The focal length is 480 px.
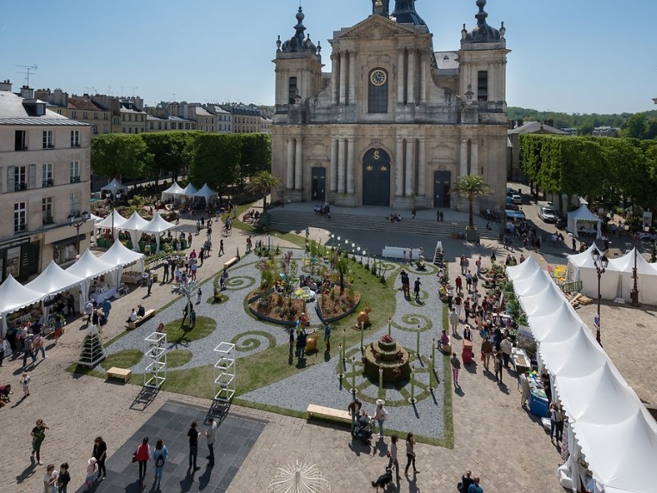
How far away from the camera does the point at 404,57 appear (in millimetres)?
48990

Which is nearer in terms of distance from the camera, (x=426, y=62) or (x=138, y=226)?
(x=138, y=226)

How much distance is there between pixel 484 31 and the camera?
50705mm

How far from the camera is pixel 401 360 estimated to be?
18.7 meters

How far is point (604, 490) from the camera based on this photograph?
10.3 m

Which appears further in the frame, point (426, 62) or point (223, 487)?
point (426, 62)

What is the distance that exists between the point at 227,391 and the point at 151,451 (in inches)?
143

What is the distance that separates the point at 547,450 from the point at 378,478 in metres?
5.44

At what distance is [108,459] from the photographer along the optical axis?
45.6 ft

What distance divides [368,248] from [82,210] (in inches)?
827

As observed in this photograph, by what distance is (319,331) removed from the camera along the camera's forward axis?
22.9 m

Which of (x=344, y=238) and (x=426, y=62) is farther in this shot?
(x=426, y=62)

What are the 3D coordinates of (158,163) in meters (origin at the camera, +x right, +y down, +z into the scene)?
(-22.75, -11.23, 65.47)

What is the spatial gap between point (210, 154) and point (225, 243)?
789 inches

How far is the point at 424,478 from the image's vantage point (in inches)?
513

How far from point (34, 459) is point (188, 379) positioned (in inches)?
224

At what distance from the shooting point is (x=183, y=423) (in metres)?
15.7

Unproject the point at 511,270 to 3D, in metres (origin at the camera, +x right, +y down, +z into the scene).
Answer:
(10.22, 1.35, 26.54)

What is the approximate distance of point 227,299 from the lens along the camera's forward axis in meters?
27.0

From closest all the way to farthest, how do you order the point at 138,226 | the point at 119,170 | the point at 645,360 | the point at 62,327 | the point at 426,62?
the point at 645,360, the point at 62,327, the point at 138,226, the point at 426,62, the point at 119,170

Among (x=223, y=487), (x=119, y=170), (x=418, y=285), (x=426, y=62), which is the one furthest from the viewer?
(x=119, y=170)

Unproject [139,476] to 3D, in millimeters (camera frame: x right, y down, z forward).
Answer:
(-5146, 6260, 13245)

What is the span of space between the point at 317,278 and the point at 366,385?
11856 millimetres
